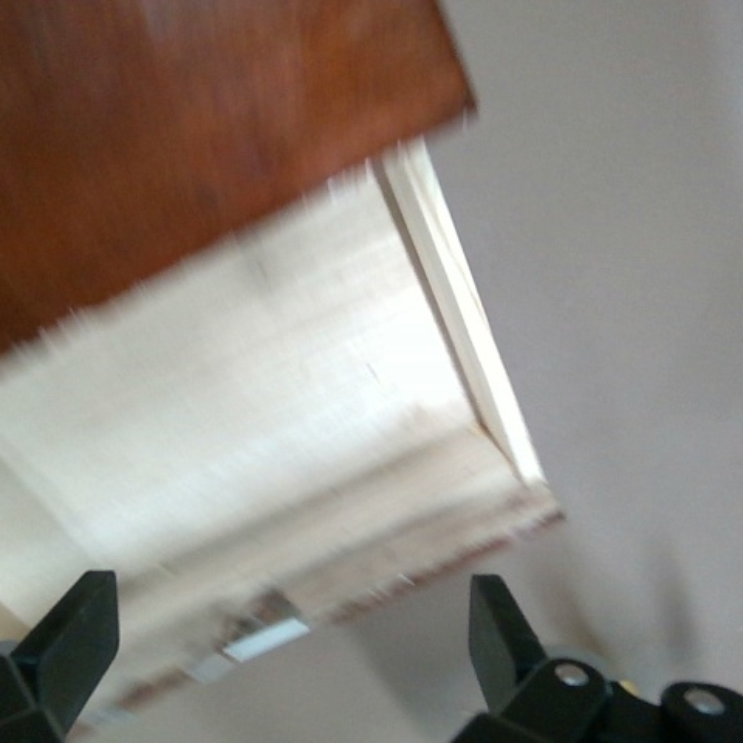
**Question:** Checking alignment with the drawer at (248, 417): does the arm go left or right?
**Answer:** left

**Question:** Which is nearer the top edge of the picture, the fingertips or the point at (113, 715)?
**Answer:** the fingertips

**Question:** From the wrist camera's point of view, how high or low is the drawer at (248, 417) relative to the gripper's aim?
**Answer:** 2.0 centimeters up

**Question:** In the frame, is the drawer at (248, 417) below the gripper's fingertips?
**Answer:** no

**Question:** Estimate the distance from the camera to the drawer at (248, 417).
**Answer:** 36.8 centimeters

